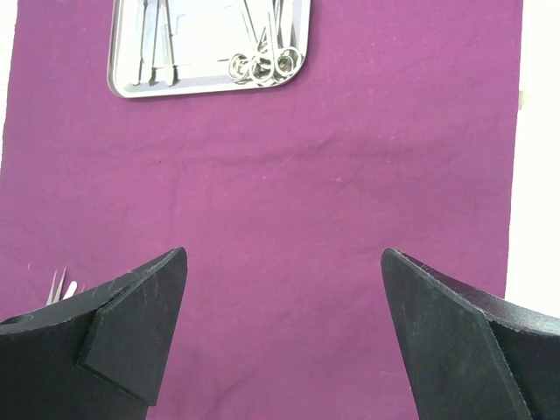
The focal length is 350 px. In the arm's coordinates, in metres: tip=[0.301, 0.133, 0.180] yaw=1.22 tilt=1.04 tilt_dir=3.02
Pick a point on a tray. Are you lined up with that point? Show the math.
Tray: pixel (206, 45)
Spot straight below the gripper: (353, 256)
Gap right in the image: about -0.149 m
Gap up in the image: about 0.223 m
Image right, in the arm's axes = (cos(yaw), sin(yaw)) = (cos(1.22), sin(1.22)) = (0.344, 0.939)
Image up, in the arm's axes = (-sin(yaw), cos(yaw)) = (-0.939, 0.344)
Move = gap right * image right + gap up * image up = -0.149 * (0.344, 0.939) + 0.223 * (-0.939, 0.344) = (-0.261, -0.063) m
Goal = tip + move = (0.301, 0.133) + (-0.261, -0.063) = (0.040, 0.070) m
Distance to move = sqrt((-0.261)^2 + (-0.063)^2) = 0.268 m
Lined up (within 0.02 m)? 0.268 >= 0.02, so no
